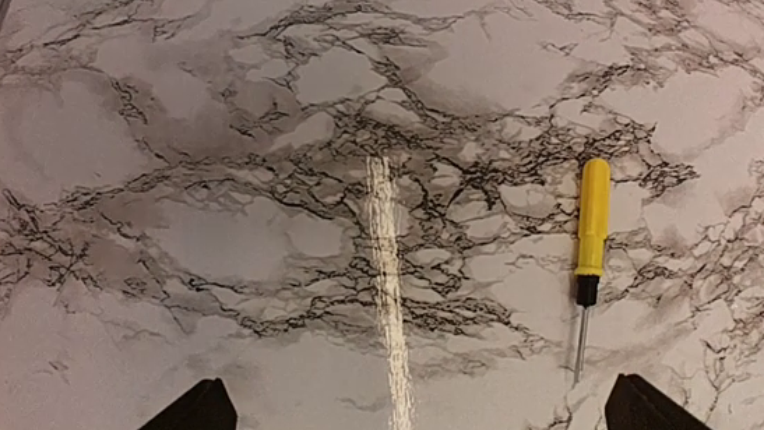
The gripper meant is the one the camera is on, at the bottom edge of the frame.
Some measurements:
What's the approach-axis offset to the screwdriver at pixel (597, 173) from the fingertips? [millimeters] 207mm
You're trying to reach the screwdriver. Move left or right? right
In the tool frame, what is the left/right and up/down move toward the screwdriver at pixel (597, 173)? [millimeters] 119mm right and 40mm down
